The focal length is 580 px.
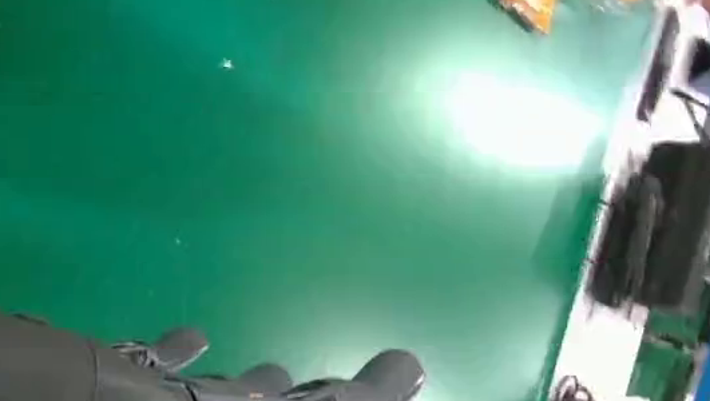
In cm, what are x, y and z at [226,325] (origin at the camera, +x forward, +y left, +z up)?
(31.9, 7.3, -7.1)

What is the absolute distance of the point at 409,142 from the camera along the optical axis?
0.438 meters

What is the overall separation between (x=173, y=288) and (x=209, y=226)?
0.122 feet

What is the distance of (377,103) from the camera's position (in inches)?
15.64

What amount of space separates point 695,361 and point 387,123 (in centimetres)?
274.0

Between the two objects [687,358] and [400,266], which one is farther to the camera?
[687,358]

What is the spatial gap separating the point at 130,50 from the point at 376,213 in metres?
0.222

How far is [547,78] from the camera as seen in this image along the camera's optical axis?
62.2 centimetres

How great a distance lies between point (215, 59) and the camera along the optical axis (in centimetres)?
28.3

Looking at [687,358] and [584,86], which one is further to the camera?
[687,358]

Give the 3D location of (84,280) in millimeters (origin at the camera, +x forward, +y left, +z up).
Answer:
(244, 121, -35)

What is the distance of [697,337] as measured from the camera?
8.835ft

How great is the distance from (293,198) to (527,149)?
34.5 cm

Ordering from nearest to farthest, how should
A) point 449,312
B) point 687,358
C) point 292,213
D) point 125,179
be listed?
point 125,179
point 292,213
point 449,312
point 687,358

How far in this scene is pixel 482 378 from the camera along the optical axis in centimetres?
63.9

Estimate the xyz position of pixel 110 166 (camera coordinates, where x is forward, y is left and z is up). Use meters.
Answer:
(0.245, 0.108, 0.015)

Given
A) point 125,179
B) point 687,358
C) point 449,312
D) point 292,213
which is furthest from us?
point 687,358

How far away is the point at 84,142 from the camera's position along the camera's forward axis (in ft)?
0.768

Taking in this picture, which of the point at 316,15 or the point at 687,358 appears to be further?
the point at 687,358

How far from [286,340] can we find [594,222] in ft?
2.024

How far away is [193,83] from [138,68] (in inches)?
1.22

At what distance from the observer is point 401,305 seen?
0.472 metres

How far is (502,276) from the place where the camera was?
624 mm
